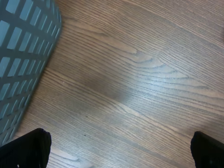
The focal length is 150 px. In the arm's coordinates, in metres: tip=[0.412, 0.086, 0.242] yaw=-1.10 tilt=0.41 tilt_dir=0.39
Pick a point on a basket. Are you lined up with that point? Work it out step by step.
Basket: pixel (6, 60)
Going straight down, the gripper lands at: (114, 93)
Offset right in the image ≈ -0.130 m
Offset up in the image ≈ 0.056 m
Image right, in the arm's axes = (cos(yaw), sin(yaw)) = (cos(-1.10), sin(-1.10)) = (0.454, -0.891)
Image up, in the arm's axes = (-sin(yaw), cos(yaw)) = (0.891, 0.454)
Move = offset right × image right + offset up × image up = -0.130 × (0.454, -0.891) + 0.056 × (0.891, 0.454) = (-0.009, 0.141) m
Goal = tip + move = (0.412, 0.086) + (-0.009, 0.141) = (0.403, 0.227) m
Distance to move = √((-0.009)² + 0.141²) = 0.141 m
Lined up (within 0.02 m)? 0.141 ≥ 0.02, so no
